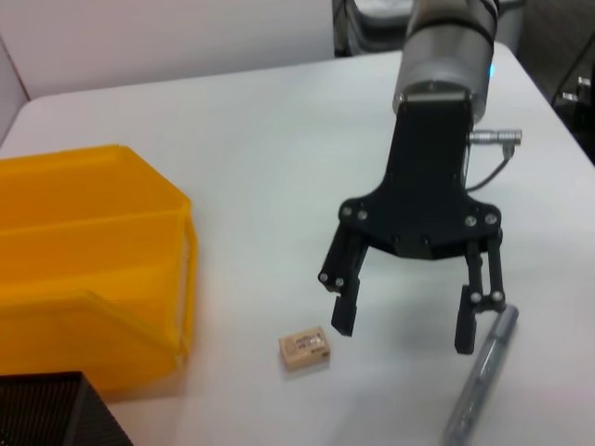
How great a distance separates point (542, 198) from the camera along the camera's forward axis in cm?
49.4

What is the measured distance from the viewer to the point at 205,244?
0.499 meters

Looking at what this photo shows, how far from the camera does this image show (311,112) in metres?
0.630

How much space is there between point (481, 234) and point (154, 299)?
0.273m

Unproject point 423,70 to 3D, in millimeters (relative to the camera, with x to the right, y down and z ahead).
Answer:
(78, -92, 338)

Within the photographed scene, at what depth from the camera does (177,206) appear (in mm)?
445

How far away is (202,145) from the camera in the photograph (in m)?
0.608

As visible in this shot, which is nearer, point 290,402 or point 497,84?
point 290,402

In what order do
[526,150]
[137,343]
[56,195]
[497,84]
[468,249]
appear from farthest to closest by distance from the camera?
[497,84] → [526,150] → [56,195] → [137,343] → [468,249]

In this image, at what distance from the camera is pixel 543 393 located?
367mm

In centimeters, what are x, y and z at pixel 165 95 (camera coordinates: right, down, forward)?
(-15.4, -15.8, 69.2)

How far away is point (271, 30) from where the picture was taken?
725mm

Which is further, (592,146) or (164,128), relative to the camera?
(592,146)

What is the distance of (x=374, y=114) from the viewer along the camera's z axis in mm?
614

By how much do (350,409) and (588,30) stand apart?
1.902 meters

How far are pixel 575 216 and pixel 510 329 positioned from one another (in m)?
0.143

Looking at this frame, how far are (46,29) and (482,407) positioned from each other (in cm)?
62.9

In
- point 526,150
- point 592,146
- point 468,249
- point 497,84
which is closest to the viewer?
point 468,249

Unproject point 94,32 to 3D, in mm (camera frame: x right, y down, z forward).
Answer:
(-239, -235, 693)

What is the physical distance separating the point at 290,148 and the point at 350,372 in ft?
0.885

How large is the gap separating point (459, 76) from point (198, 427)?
0.902 ft

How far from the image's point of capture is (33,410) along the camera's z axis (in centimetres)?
28.8

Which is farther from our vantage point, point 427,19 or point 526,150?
point 526,150
